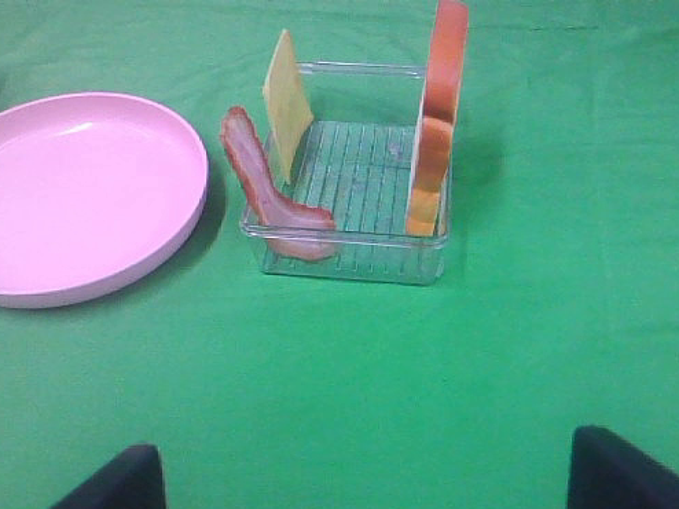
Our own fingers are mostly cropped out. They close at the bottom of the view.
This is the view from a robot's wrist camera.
the strip at 275,209 lateral side relative to the gripper: Left.
tool tip to the strip at 275,209 along axis: 35 centimeters.
